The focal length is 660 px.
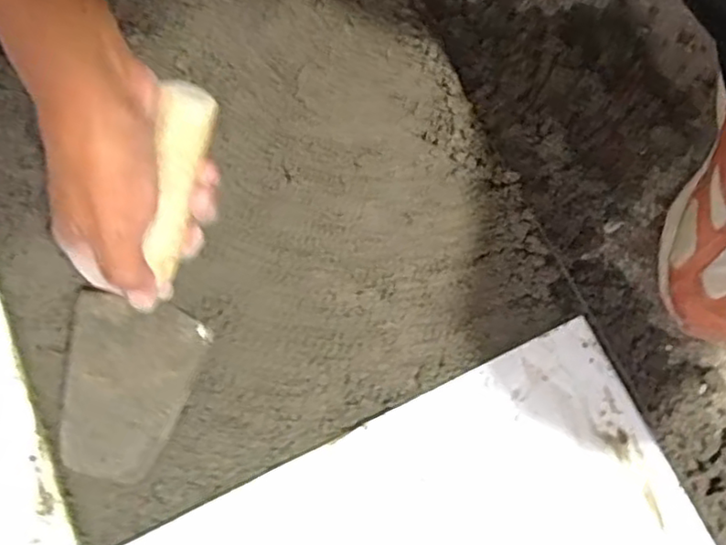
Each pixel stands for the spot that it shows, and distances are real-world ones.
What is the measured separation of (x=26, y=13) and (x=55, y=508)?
13.99 inches

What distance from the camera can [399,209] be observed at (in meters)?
0.517

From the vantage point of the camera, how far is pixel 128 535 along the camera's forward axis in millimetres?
495

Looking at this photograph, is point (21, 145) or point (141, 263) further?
point (21, 145)

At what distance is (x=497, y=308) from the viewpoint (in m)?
0.493

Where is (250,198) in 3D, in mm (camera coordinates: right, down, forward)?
(-88, -60, 536)

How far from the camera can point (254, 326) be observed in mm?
514

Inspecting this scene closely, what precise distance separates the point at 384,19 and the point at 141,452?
39.3cm

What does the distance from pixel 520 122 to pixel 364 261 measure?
175mm

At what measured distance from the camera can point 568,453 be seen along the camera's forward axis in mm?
459

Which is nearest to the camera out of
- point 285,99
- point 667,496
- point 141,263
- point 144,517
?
point 141,263

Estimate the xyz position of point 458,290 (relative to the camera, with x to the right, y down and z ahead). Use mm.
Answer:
(75, 13, 498)

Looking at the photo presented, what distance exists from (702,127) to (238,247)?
1.333ft

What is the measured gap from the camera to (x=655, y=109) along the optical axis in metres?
0.555

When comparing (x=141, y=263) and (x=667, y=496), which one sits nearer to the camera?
(x=141, y=263)

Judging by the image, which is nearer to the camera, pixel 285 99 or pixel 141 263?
pixel 141 263

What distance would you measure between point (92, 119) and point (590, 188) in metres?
0.382

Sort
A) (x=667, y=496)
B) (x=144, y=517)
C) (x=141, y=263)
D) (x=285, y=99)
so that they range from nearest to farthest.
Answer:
(x=141, y=263) → (x=667, y=496) → (x=144, y=517) → (x=285, y=99)

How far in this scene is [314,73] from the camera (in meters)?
0.555

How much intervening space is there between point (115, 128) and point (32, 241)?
0.907 ft

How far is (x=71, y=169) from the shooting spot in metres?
0.336

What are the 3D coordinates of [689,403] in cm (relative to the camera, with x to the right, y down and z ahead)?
(25.3, 10.0, 49.3)

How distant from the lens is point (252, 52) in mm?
566
